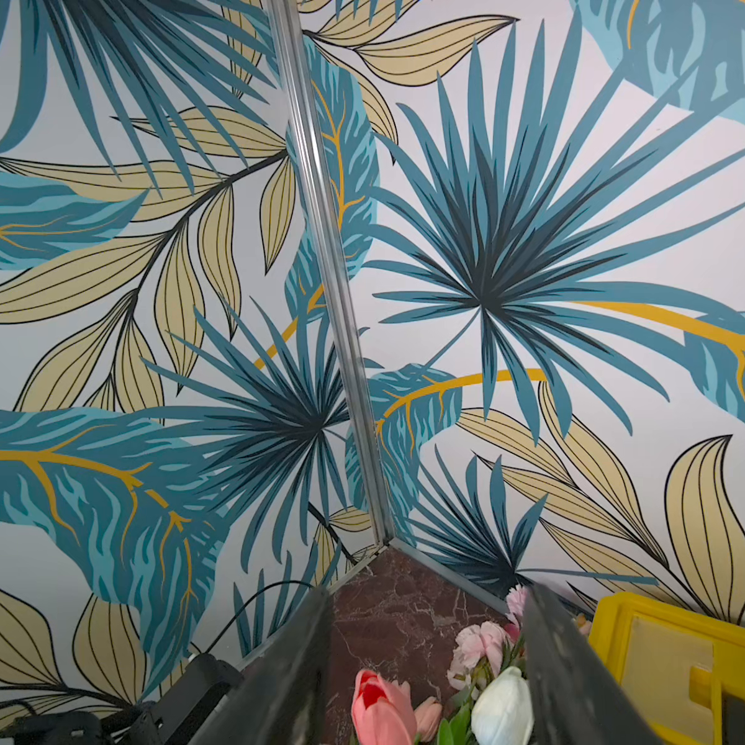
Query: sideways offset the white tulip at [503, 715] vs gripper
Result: right by 45 millimeters
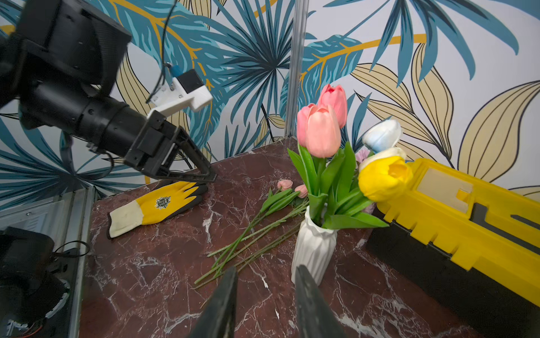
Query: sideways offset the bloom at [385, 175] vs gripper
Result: right by 93 millimeters
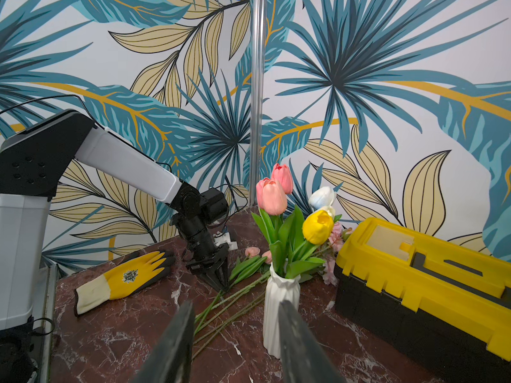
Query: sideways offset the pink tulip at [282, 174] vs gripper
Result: right by 64 millimeters
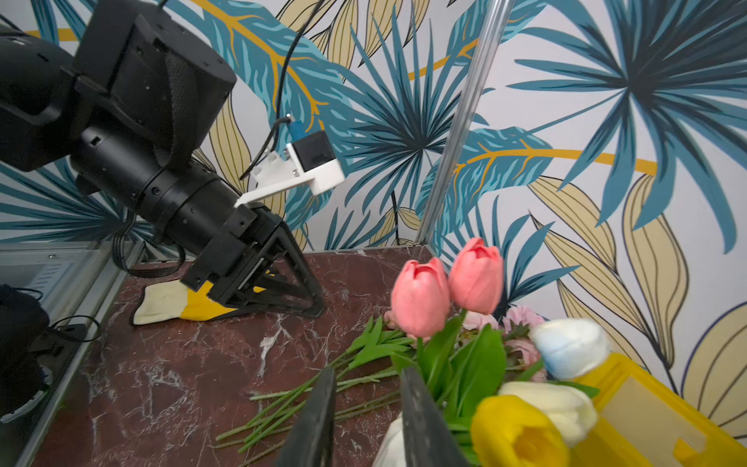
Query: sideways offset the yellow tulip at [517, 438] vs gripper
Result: right by 63 millimeters
